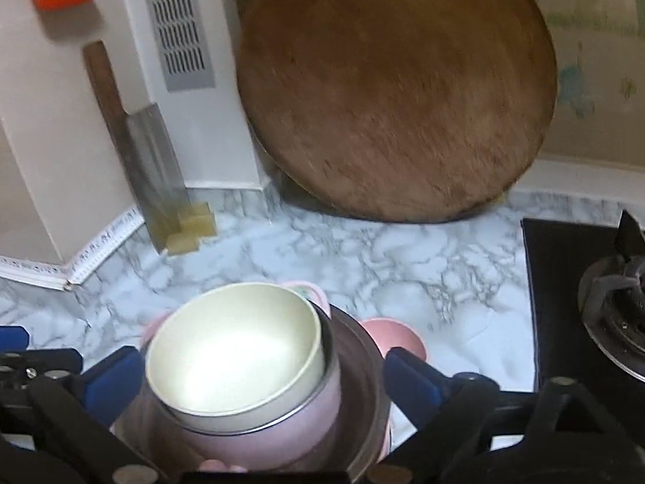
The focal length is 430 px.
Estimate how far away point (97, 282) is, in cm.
51.0
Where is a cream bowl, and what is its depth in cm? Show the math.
Pixel: (236, 357)
Edge pixels: (155, 395), (319, 321)
Size in pixels = sqrt((319 - 155)^2 + (395 - 321)^2) = 180 px
True size ≈ 11.0 cm
Distance from the camera = focal length * true size / size in pixels = 430 * 11.0 / 180 = 26.3 cm
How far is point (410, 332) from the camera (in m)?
0.319
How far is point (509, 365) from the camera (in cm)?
34.0
